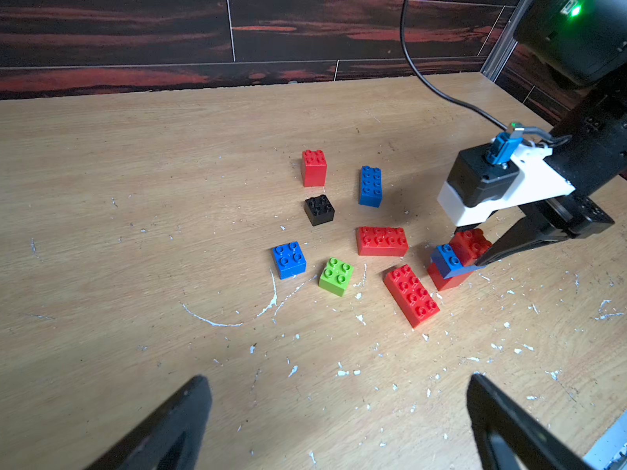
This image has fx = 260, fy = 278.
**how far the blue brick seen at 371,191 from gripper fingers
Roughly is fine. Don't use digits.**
Thirty-two centimetres

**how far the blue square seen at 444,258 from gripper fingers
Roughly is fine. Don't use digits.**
Twenty-four centimetres

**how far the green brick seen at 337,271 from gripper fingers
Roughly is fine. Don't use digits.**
Twenty-one centimetres

